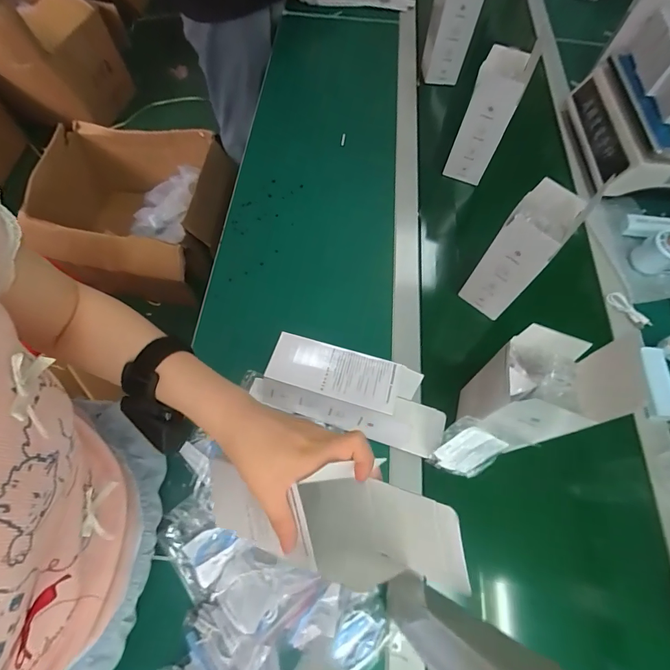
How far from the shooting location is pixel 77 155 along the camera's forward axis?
144.7 cm

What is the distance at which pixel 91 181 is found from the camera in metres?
1.502

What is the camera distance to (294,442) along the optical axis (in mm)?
279

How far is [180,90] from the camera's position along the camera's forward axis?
199.9 centimetres

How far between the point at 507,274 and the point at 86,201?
5.464 ft

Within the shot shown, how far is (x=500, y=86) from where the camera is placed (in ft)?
1.934

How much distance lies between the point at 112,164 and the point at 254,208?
1150 mm

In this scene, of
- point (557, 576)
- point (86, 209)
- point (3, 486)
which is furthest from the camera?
point (86, 209)

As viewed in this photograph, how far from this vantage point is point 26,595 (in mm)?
186

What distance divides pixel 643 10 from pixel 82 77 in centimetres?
183.9

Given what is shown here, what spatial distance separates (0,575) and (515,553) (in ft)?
2.156

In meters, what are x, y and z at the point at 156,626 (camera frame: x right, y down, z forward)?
(-0.233, 0.381, 0.495)

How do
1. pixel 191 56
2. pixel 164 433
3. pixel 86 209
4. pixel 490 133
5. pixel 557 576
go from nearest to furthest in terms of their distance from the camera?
pixel 164 433 < pixel 557 576 < pixel 490 133 < pixel 86 209 < pixel 191 56

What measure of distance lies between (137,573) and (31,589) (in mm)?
197

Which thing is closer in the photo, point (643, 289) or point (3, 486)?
point (3, 486)

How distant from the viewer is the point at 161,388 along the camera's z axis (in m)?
0.314

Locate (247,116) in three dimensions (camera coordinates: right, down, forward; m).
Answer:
(-0.257, -0.639, 1.110)

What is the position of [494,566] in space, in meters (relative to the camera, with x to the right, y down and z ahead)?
(0.253, 0.367, 0.603)

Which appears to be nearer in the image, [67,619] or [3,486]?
[3,486]

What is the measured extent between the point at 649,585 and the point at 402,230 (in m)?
0.873

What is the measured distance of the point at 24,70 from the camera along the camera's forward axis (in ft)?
4.754

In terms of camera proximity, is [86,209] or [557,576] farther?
[86,209]

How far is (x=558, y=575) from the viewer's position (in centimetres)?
56.1
